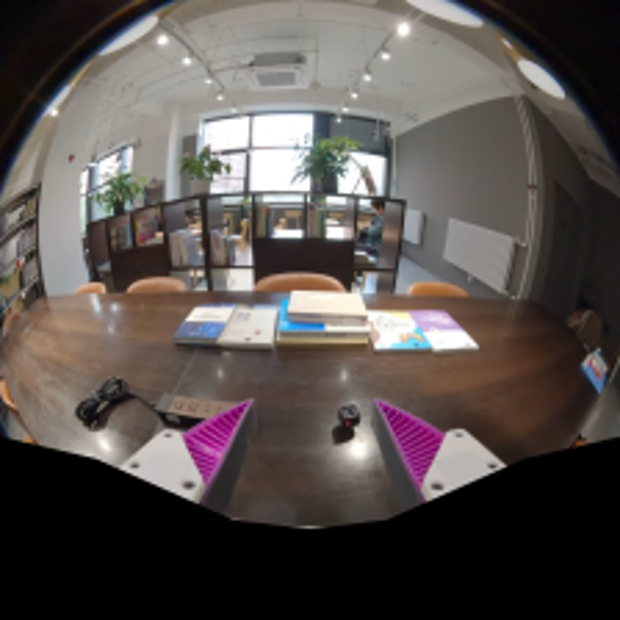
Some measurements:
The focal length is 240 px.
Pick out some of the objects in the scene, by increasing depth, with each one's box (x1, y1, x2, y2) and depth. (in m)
small black object: [338, 404, 360, 429], 0.427 m
book: [277, 299, 371, 343], 0.690 m
book: [288, 291, 368, 327], 0.747 m
book: [172, 304, 235, 346], 0.749 m
book: [219, 307, 280, 349], 0.753 m
book: [410, 310, 479, 352], 0.778 m
book: [368, 310, 432, 352], 0.779 m
orange chair: [127, 277, 188, 293], 1.094 m
orange chair: [255, 274, 346, 293], 1.112 m
orange chair: [407, 282, 468, 296], 1.151 m
green potted plant: [291, 136, 360, 191], 1.607 m
green potted plant: [180, 144, 232, 194], 1.717 m
white radiator: [443, 219, 515, 293], 2.500 m
white radiator: [404, 210, 423, 244], 4.681 m

